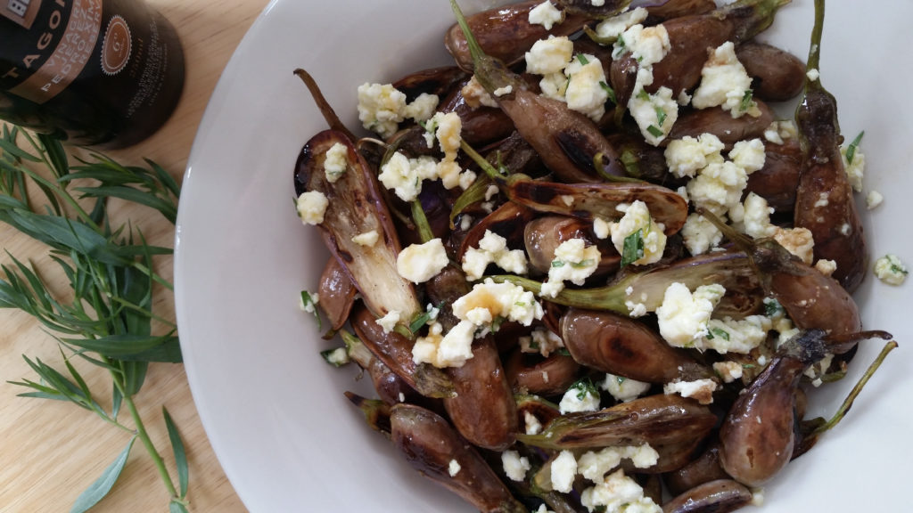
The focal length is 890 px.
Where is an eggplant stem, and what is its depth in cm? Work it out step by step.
Pixel: (854, 391)
Edges: (816, 437), (896, 340)
Span in pixels = sqrt((896 - 816)^2 + (437 - 340)^2) = 126 px
Physical span: about 3.8 cm
Depth = focal length * physical span / span in pixels = 890 * 3.8 / 126 = 26.8 cm
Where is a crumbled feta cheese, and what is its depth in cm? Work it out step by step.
Pixel: (499, 302)
Edges: (454, 301), (541, 306)
Span in pixels = sqrt((541 - 454)^2 + (306 - 301)^2) = 87 px
Physical span: about 2.7 cm
Depth = focal length * physical span / span in pixels = 890 * 2.7 / 87 = 27.6 cm
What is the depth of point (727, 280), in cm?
27.5
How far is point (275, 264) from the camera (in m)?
0.293
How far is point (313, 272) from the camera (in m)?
0.303
